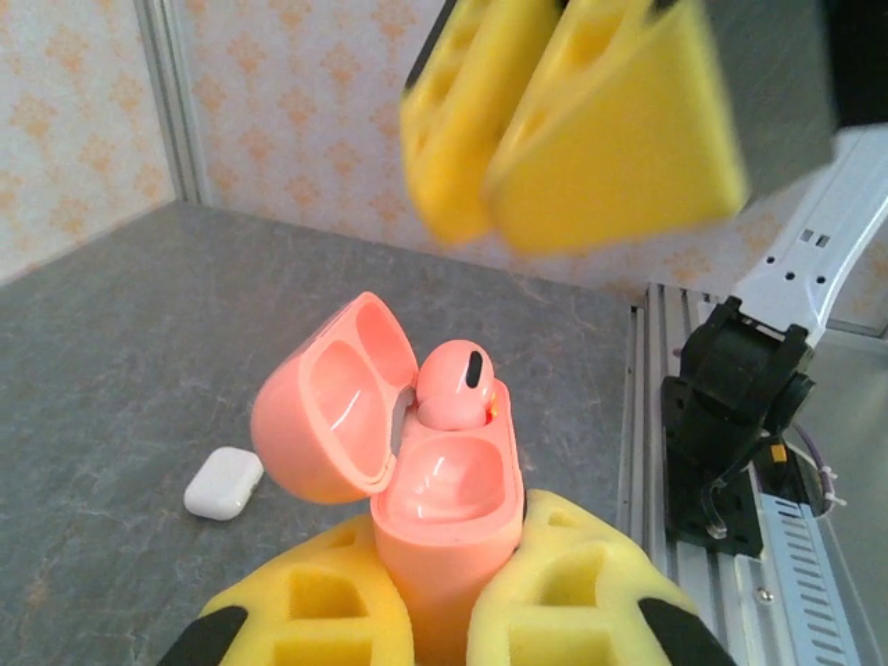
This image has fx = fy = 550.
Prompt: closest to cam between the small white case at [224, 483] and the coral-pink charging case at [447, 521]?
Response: The coral-pink charging case, I think.

